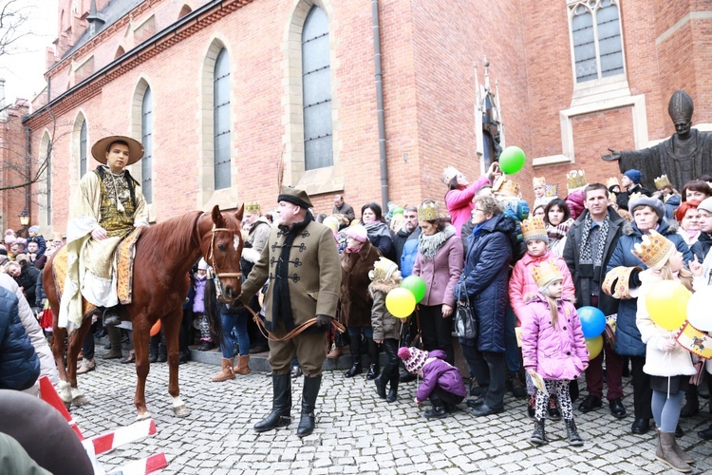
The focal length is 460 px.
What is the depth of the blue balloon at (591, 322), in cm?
397.1
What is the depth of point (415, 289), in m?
4.781
